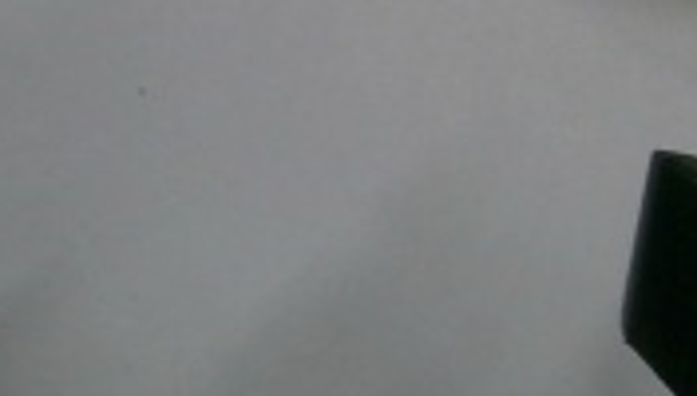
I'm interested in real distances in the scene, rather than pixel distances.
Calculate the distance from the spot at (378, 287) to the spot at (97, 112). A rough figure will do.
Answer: Approx. 5 cm.
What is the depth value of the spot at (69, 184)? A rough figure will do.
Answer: Approx. 13 cm.
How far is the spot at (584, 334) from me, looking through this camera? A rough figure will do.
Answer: Approx. 14 cm.
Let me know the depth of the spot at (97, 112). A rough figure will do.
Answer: Approx. 14 cm.
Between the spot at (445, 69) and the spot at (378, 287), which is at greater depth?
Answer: The spot at (445, 69).
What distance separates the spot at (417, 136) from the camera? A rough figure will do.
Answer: Approx. 15 cm.
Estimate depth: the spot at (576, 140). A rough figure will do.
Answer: Approx. 15 cm.
